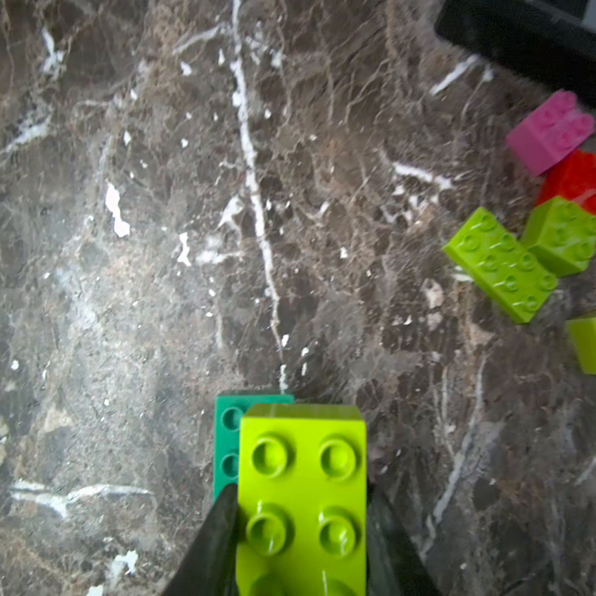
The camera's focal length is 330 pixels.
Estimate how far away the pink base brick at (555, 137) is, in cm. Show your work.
True span ~ 3.1 cm
Opposite edges: (534, 111), (569, 154)
Apparent span = sqrt((569 - 534)**2 + (154 - 111)**2) = 55 px
Distance = focal length * true span / apparent span = 330 * 3.1 / 55 = 18.6 cm
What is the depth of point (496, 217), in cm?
21.2
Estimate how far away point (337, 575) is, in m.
0.08
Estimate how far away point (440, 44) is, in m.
0.22
